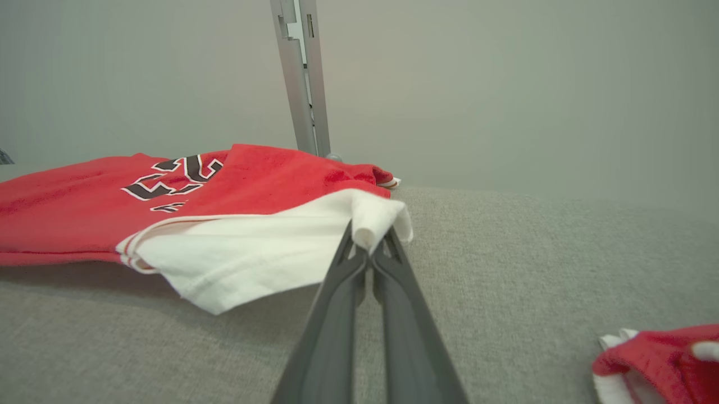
1. Tell me how far it is between the spot at (x=591, y=192) and the metal post @ (x=299, y=79). Answer in mm.
around 645 millimeters
2. What depth does the camera see the spot at (x=73, y=344) at? Answer in mm.
around 147 millimeters
3. Judging from the image, how far is the spot at (x=73, y=344) from the spot at (x=132, y=64)? Answer in mm.
around 629 millimeters
4. Order the spot at (x=455, y=23) and the spot at (x=73, y=70) by distance to the camera: which is closest?
the spot at (x=455, y=23)
5. What's the camera depth reading for the metal post @ (x=299, y=79)? Answer in mm.
around 537 millimeters
6. The spot at (x=591, y=192) is how far from the camera? Answer in mm.
around 569 millimeters
7. How much distance separates the camera from the spot at (x=362, y=145)? Answer in mm.
around 602 millimeters
